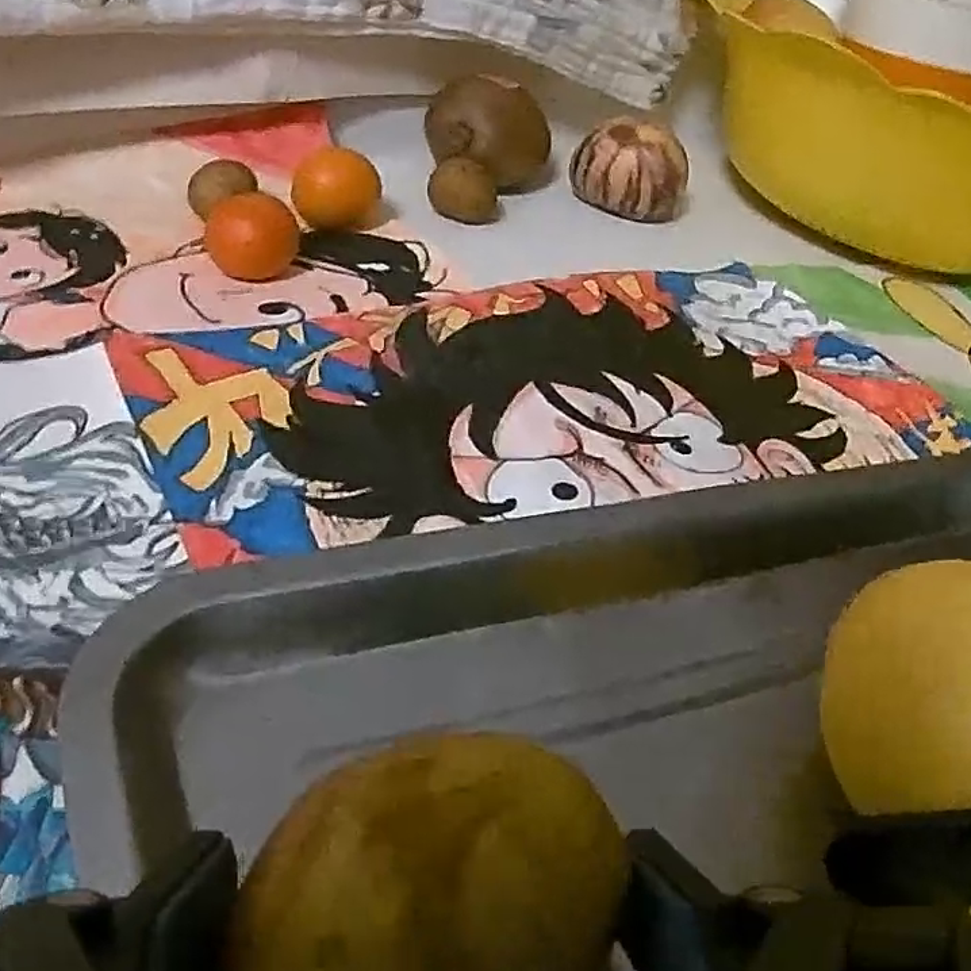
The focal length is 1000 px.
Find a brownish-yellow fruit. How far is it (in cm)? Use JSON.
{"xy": [417, 944], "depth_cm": 11.3}
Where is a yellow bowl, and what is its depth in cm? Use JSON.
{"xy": [905, 175], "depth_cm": 37.3}
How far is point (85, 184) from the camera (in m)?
0.377
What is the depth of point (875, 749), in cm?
17.0
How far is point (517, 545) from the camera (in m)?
0.227
